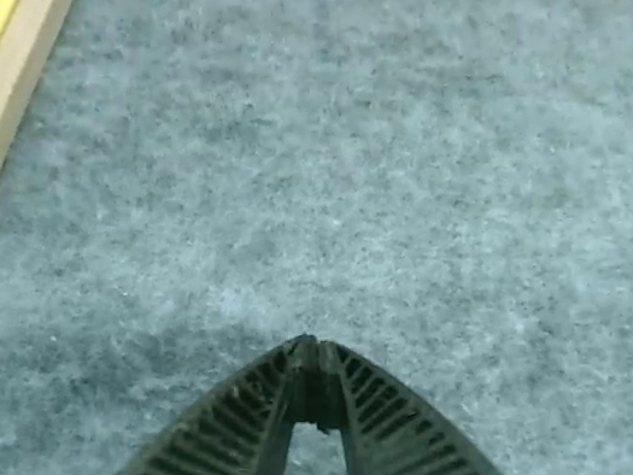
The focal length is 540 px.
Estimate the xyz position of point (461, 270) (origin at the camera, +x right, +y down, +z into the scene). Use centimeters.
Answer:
(4.2, 1.0, 15.5)

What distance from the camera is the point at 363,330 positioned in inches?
5.87

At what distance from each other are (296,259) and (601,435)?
0.096 m

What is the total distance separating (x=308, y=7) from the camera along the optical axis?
183 mm

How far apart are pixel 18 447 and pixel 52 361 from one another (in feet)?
0.071

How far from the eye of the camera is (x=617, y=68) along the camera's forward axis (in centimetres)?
17.9

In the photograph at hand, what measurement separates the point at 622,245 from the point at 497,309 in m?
0.045

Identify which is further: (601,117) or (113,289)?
(601,117)

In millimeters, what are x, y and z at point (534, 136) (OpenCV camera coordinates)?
(69, -32, 169)

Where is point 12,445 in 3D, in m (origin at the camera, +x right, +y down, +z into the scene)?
(-0.075, 0.051, 0.138)

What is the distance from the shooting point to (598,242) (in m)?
0.158

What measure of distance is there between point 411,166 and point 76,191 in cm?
9.8

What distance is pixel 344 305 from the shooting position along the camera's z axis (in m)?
0.151

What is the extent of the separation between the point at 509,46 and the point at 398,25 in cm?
3.8

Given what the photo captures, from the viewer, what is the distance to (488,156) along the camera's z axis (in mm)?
167

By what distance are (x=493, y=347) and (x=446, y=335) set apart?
0.014 m

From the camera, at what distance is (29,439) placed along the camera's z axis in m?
0.139

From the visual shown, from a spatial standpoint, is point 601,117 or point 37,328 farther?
point 601,117

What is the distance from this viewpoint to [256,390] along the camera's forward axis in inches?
4.17

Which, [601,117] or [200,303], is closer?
[200,303]

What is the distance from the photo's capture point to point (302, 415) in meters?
0.114
